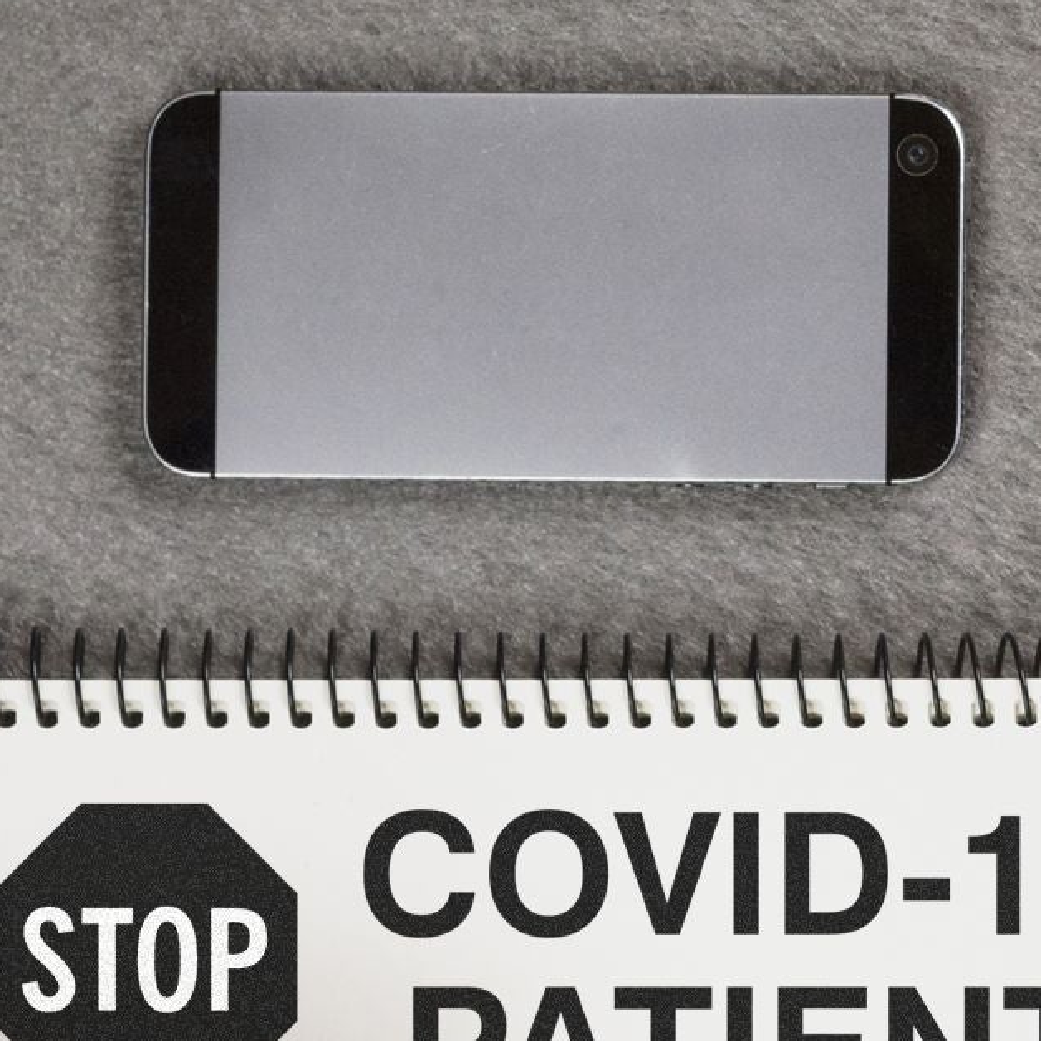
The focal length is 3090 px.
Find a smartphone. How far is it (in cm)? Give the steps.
Position in the image: (556, 289)
Edge pixels: (145, 280), (958, 295)
Apparent span = sqrt((958 - 145)^2 + (295 - 280)^2) = 813 px
Physical span ≈ 12.4 cm
Distance = focal length * physical span / apparent span = 3090 * 12.4 / 813 = 47.1 cm
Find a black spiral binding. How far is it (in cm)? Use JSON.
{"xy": [590, 711], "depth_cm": 47.1}
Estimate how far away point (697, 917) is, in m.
0.471
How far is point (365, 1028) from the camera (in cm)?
47.2
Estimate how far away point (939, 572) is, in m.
0.474
